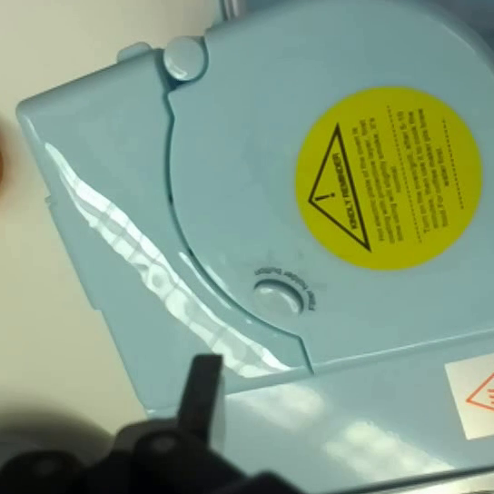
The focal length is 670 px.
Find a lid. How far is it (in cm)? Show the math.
Position in the image: (270, 189)
Edge pixels: (245, 19), (330, 369)
Apparent size = √((330 - 245)² + (369 - 19)²) = 360 px
Physical size ≈ 13.4 cm
Distance = focal length × physical size / apparent size = 670 × 13.4 / 360 = 24.9 cm
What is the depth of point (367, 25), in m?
0.223
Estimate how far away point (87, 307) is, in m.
0.529
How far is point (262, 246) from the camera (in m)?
0.253
